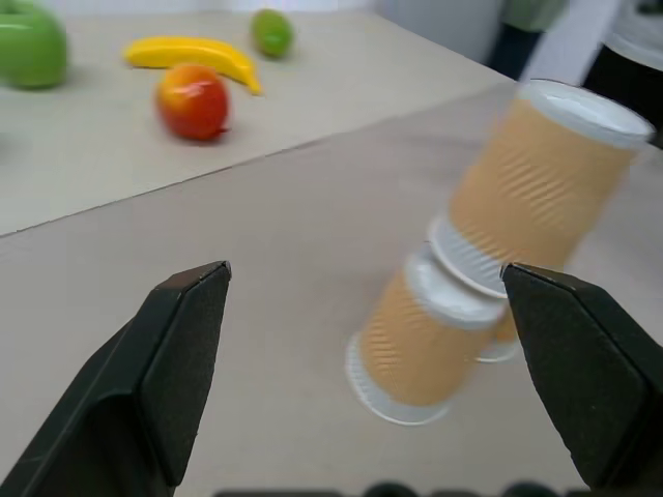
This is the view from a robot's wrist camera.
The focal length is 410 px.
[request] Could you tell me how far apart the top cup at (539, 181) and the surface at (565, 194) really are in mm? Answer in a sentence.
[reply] I get 11 millimeters.
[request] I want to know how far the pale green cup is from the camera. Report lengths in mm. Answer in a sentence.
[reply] I don't see the pale green cup anywhere in the frame.
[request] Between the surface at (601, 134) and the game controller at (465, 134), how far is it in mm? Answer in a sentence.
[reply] The camera can't see the game controller from here.
